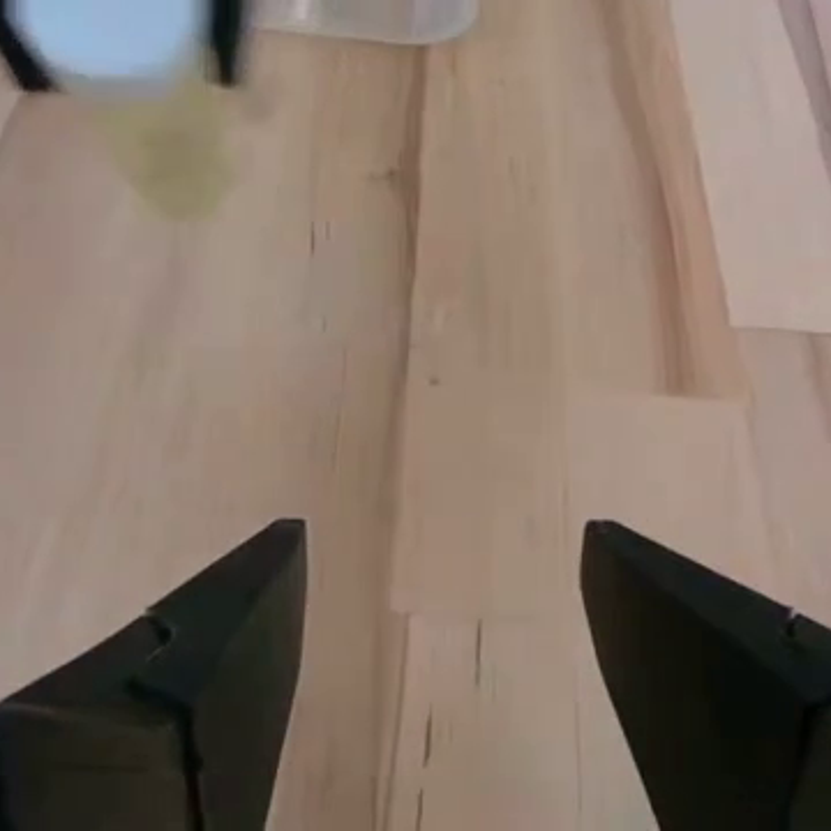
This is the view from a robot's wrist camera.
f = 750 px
**Question:** How long is a straight line from the fingertips to the white cap at [114, 47] in cm? Reply in plain English.
**Answer:** The Euclidean distance from the gripper fingertips to the white cap at [114, 47] is 8.5 centimeters.

